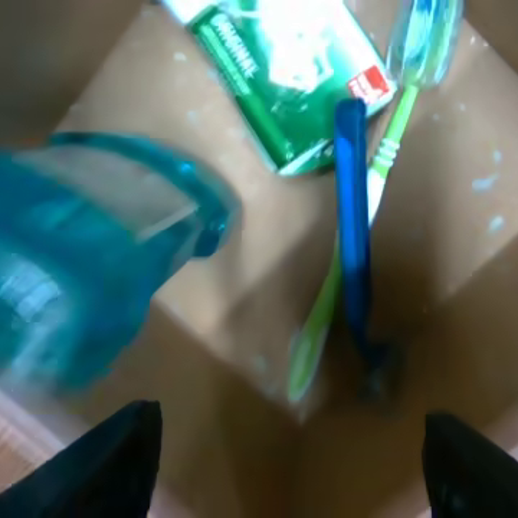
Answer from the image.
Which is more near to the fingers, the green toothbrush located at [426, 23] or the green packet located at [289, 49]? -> green packet
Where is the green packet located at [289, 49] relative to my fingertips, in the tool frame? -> right 0.1 cm, up 6.7 cm and forward 10.8 cm
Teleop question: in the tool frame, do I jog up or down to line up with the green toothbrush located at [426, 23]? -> up
